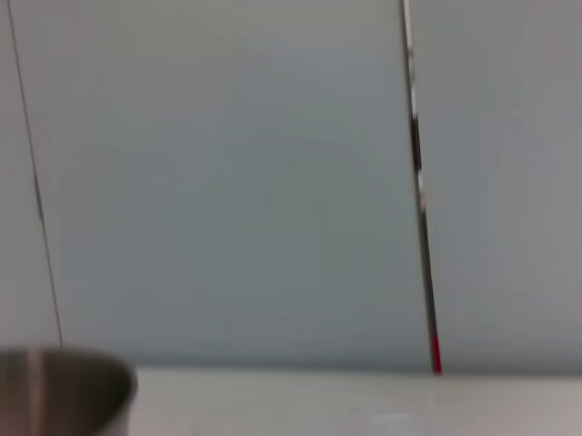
[request] Q: distance between the bowl at (65,390) and point (132,302)? Roughly is fine.
[reply] approximately 290 mm
[request] Not the pixel distance, the real one: how far is point (426,271) from point (374,395)? Roughly is fine.
[reply] approximately 116 mm
[request] Next: point (275,366) or the bowl at (65,390), which is closer to the camera?
[reply] the bowl at (65,390)
[request] distance from camera to point (426,271)? Roughly is fine.
[reply] approximately 487 mm
[request] How much distance separates the camera from point (374,395)? Roughly is fine.
[reply] approximately 465 mm
